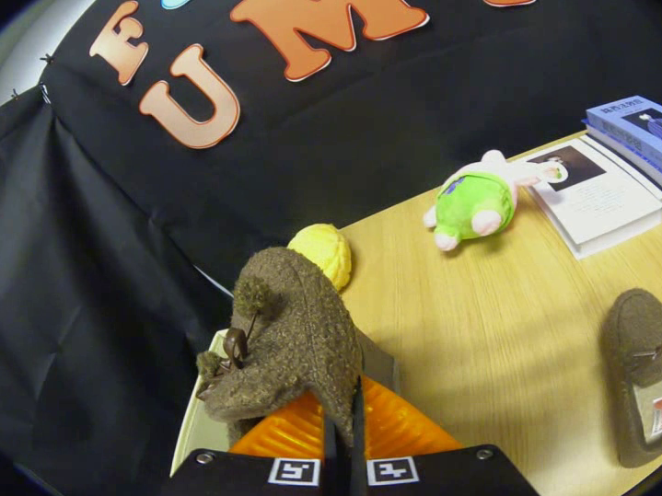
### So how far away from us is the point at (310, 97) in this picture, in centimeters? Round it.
Approximately 62cm.

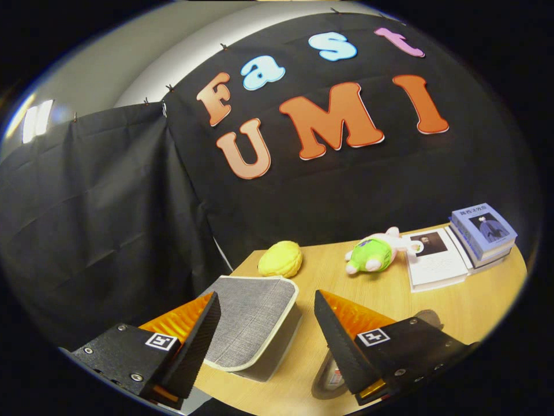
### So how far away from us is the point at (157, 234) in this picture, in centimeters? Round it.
Approximately 84cm.

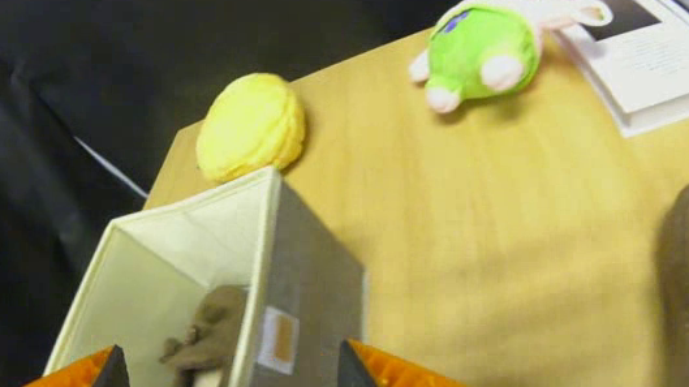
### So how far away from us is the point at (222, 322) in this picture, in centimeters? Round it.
Approximately 38cm.

